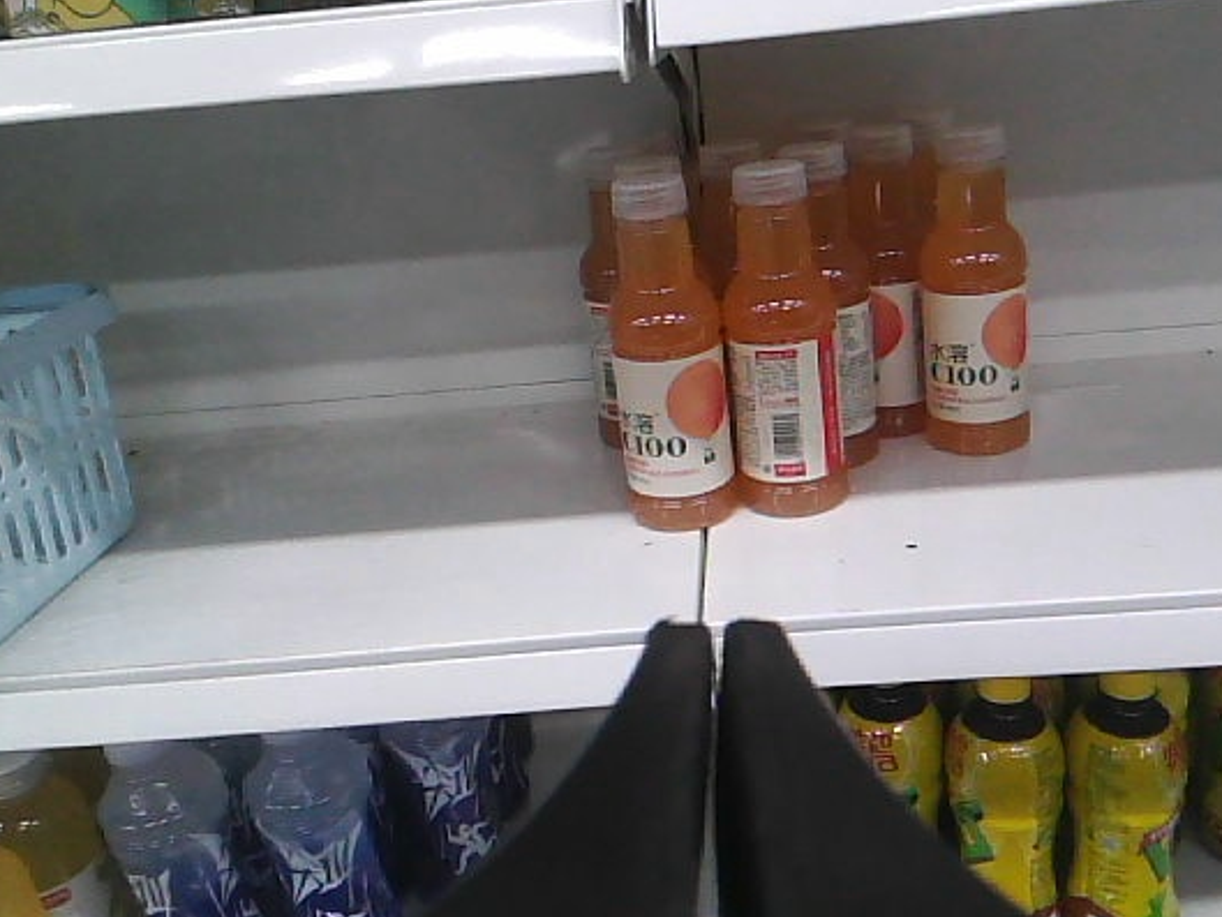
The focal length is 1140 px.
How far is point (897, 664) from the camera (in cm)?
55.1
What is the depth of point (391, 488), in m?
0.748
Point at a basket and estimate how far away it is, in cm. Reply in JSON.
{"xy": [54, 479], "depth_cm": 64.2}
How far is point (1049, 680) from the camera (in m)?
0.673
